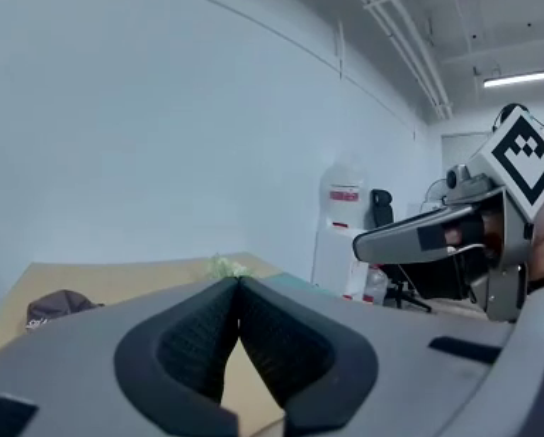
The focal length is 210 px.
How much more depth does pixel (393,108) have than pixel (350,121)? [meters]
by 0.81 metres
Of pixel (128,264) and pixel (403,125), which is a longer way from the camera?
I think pixel (403,125).
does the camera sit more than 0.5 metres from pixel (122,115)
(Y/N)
Y.
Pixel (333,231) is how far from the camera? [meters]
Estimated at 1.68 metres.
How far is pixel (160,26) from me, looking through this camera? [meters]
Its depth is about 0.75 metres.
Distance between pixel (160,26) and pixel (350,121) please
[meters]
It comes to 1.87 metres.
